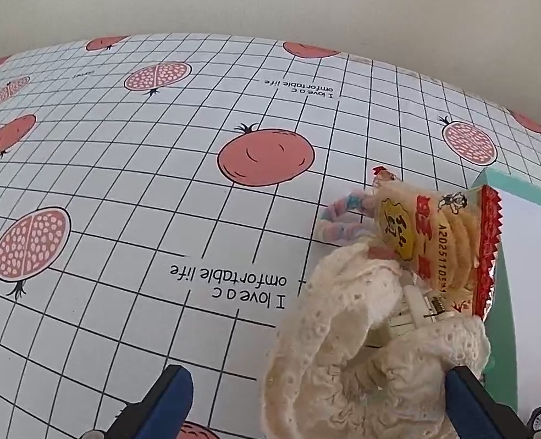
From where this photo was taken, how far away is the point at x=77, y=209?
Around 20.9 centimeters.

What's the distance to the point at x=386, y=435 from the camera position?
Looks like 9.2 centimeters.

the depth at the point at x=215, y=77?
About 31.5 centimeters from the camera.

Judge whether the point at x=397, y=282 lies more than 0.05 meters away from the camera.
Yes

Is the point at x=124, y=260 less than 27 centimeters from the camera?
Yes

